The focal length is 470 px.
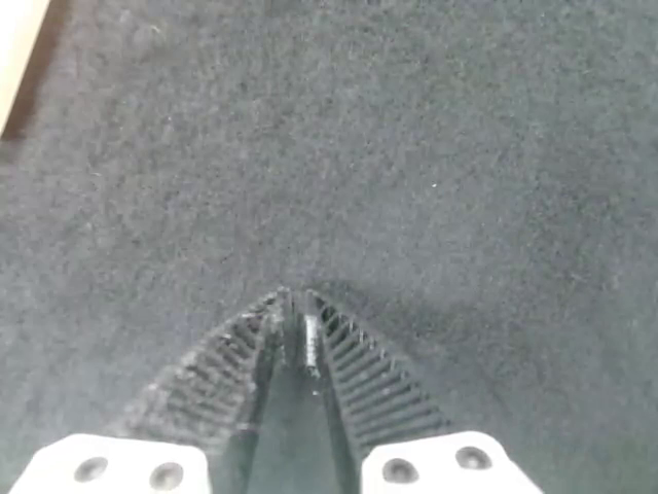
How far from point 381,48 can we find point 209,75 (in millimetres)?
52

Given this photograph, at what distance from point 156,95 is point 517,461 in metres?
0.150

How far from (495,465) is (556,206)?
0.098m

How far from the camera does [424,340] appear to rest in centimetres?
13.9

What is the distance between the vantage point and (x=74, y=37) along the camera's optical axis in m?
0.129

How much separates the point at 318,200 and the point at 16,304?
0.085 m

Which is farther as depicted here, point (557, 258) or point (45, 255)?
point (557, 258)

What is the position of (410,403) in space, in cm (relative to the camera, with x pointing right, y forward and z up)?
(1.7, 9.0, -3.2)

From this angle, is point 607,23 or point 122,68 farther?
point 607,23

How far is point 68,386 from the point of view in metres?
0.124

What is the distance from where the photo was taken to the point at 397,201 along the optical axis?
14.0 cm

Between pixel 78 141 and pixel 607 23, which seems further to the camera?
pixel 607 23

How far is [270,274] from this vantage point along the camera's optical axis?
0.133 meters

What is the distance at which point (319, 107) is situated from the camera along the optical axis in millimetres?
138

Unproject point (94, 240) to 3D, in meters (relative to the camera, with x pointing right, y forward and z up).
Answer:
(-0.062, 0.127, -0.001)

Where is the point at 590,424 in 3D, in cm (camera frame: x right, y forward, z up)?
(8.3, 14.5, -5.8)

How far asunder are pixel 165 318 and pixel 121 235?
2.6 cm

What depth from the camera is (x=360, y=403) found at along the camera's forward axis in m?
0.090

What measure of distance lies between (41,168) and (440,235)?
0.373 ft

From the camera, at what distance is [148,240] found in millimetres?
129

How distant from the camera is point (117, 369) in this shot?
4.95 inches
